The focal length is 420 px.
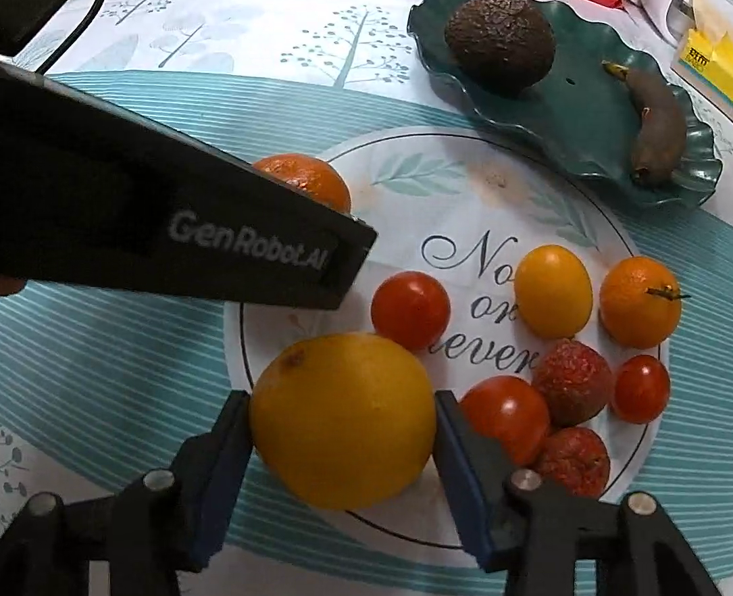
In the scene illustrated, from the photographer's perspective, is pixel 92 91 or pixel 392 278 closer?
pixel 392 278

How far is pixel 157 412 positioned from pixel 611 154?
272 millimetres

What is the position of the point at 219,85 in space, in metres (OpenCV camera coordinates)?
(-0.088, -0.129, 0.215)

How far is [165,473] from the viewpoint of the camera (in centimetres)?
7.5

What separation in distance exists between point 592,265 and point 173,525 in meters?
0.20

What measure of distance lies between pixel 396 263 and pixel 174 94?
17.4cm

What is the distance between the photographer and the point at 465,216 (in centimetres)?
18.3

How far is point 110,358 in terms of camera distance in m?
0.14

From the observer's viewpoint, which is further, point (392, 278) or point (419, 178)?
point (419, 178)

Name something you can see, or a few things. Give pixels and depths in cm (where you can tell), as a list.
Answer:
- yellow tissue box [727,77]
- yellow lemon [342,419]: 9.5 cm
- small yellow fruit [552,290]: 14.3 cm

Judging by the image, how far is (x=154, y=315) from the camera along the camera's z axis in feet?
0.49

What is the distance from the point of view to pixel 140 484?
0.232 feet

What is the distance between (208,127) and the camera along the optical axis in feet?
0.65

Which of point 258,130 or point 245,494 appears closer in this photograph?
point 245,494

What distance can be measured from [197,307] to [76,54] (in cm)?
28.5

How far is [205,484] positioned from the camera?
0.08m

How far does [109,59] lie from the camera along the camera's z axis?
231 mm

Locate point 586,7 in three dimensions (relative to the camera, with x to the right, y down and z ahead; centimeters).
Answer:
(27.1, -34.2, 35.0)
